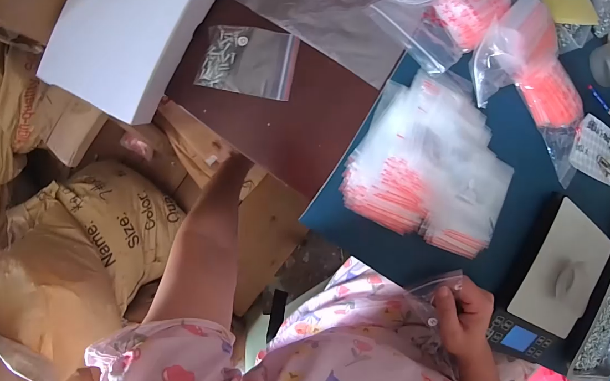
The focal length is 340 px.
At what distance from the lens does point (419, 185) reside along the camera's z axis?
1.078ft

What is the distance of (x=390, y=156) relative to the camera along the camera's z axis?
1.083 ft

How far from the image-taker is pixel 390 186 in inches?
12.91

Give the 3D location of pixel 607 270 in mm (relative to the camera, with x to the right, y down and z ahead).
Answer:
(468, 138, 364)

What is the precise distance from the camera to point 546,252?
1.087ft

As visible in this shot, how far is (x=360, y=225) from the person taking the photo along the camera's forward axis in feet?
1.117

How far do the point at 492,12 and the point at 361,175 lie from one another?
241 mm

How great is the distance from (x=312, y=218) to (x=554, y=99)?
0.318m

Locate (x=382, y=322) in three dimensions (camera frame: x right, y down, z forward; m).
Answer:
(0.104, 0.181, 0.432)

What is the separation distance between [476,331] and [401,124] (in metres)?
0.233

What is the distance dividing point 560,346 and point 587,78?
15.99 inches

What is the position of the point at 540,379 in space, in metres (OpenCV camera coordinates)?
(0.590, 0.501, 0.616)

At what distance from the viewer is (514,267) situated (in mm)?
350

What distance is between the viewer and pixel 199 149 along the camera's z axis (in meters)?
0.701

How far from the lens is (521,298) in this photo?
332 mm

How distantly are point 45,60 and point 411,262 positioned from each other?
1.459ft

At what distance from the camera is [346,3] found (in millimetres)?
323

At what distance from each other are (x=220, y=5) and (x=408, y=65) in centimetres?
21.0
